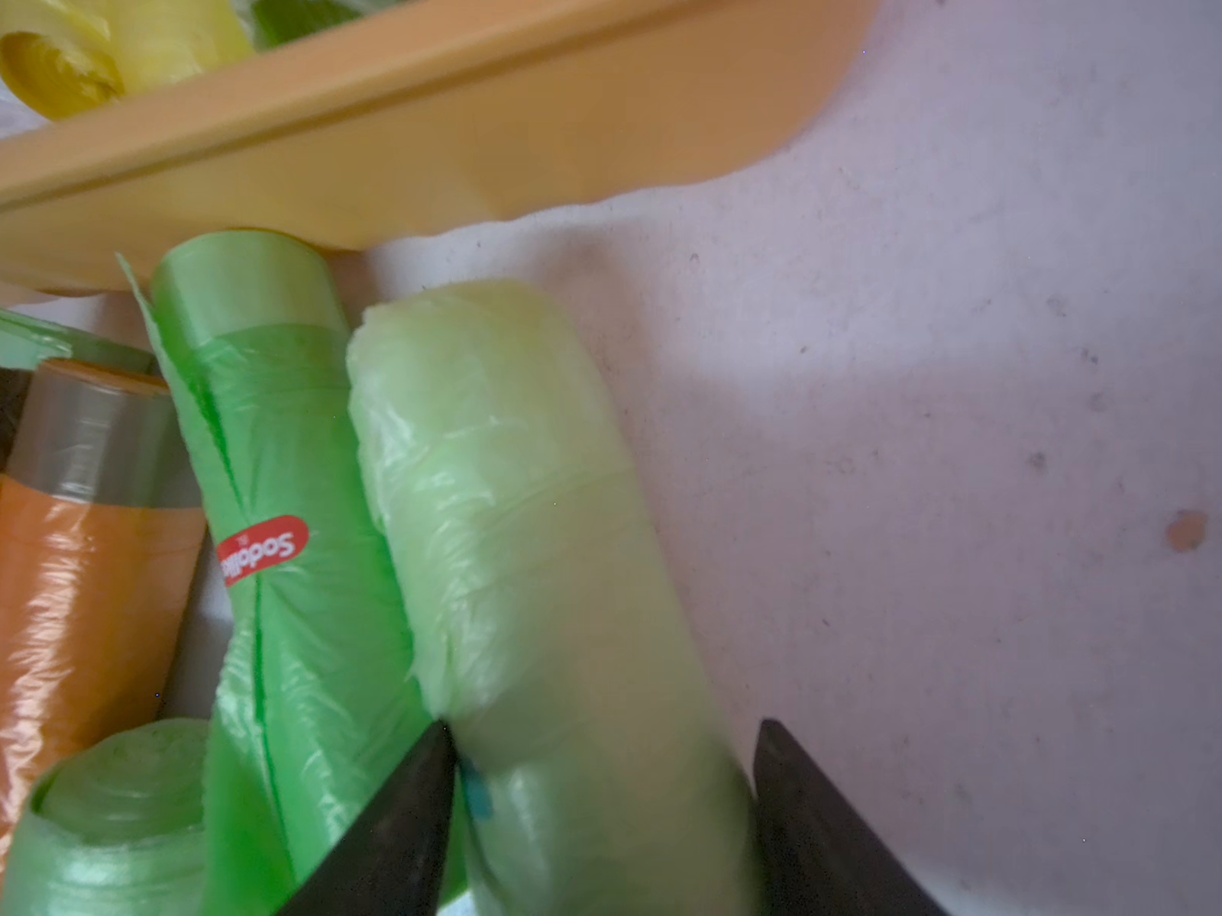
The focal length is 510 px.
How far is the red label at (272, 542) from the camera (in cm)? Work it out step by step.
True span ≈ 2.1 cm
Opposite edges: (220, 565), (307, 527)
Span in pixels = √((307 − 220)² + (565 − 527)²) = 95 px
Distance = focal length × true span / span in pixels = 510 × 2.1 / 95 = 11.3 cm
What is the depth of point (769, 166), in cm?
12.6
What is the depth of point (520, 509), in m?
0.091
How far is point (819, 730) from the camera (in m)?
0.114
